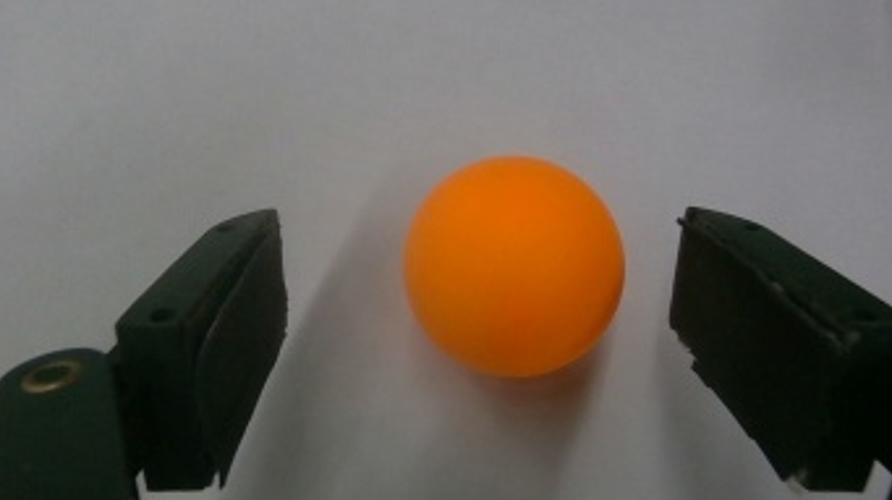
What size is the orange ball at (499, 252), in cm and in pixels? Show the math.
Actual span ≈ 3.8 cm
Edges: (436, 189), (591, 344)
Span in the image = √((591 - 436)² + (344 - 189)²) = 219 px
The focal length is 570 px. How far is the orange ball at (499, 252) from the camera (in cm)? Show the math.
Distance = focal length · actual span / span in the image = 570 · 3.8 / 219 = 9.9 cm
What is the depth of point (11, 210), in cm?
12.8
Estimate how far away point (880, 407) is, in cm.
6.6
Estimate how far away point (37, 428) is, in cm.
5.4
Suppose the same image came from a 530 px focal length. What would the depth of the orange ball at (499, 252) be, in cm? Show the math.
Distance = focal length · actual span / span in the image = 530 · 3.8 / 219 = 9.2 cm
